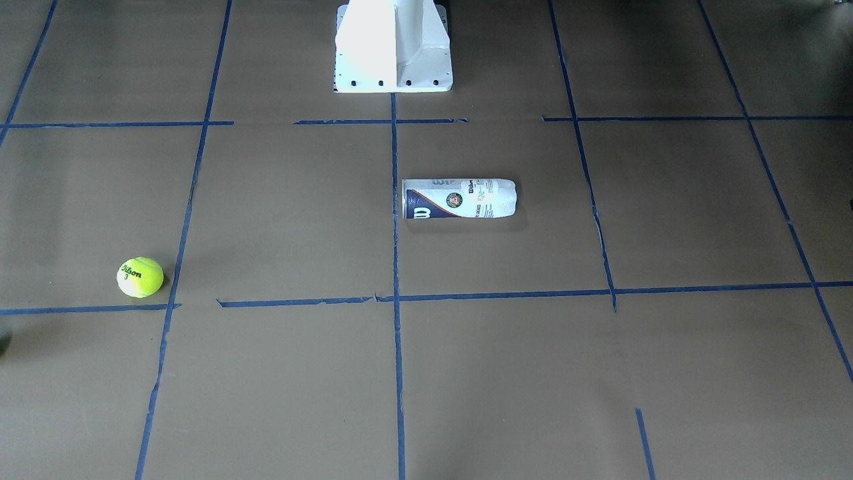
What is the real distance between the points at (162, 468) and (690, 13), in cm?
151.0
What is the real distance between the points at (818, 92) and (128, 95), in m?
1.568
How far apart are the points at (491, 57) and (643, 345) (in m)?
0.714
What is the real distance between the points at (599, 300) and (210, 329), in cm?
69.5
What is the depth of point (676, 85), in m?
1.072
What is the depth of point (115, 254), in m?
0.844
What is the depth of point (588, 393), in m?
0.780
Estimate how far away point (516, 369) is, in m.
0.791
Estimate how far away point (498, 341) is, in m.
0.810
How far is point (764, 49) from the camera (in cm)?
113.2
